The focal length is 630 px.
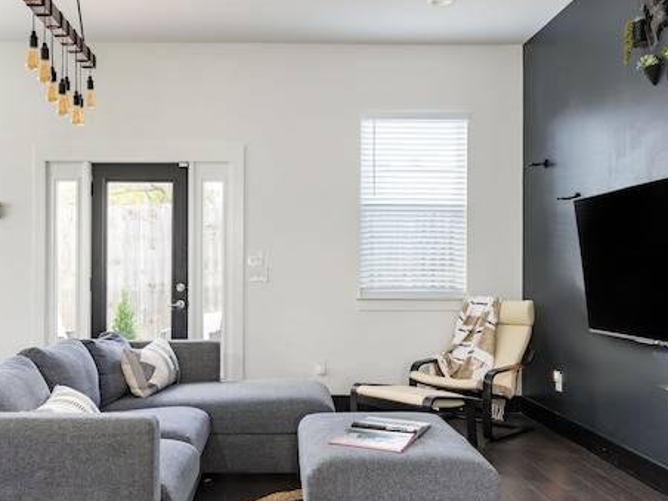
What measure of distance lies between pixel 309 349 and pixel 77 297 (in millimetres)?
1902

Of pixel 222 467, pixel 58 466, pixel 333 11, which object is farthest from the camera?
pixel 333 11

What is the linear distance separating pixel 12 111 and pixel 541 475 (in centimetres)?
462

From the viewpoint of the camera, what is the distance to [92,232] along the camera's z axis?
4933 mm

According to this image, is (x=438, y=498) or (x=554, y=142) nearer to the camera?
(x=438, y=498)

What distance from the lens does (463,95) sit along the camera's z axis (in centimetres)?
520

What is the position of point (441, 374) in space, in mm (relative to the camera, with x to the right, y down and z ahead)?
(827, 963, 4889)

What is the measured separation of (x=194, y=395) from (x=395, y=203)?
2416 millimetres

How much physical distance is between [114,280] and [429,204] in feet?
8.63

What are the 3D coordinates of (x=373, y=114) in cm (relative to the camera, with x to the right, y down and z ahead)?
(31, -110, 513)

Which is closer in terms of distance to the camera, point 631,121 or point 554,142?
point 631,121

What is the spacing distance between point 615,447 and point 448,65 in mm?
3105

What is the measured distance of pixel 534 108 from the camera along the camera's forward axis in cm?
503

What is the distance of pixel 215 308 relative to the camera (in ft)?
16.4

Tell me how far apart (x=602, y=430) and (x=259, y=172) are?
305 centimetres

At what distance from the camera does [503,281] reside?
5176 mm

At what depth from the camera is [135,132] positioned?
4956 millimetres

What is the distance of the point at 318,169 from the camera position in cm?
508

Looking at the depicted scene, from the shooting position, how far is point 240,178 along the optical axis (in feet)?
16.4

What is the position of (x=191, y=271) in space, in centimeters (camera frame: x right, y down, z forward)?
(-115, 17, 498)

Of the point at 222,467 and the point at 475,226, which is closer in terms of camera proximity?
the point at 222,467

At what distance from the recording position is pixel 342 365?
16.5 feet

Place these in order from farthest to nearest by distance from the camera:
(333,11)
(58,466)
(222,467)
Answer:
1. (333,11)
2. (222,467)
3. (58,466)
